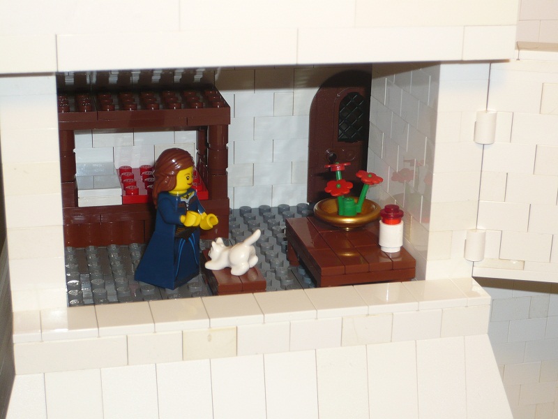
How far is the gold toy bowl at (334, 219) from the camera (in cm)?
38.0
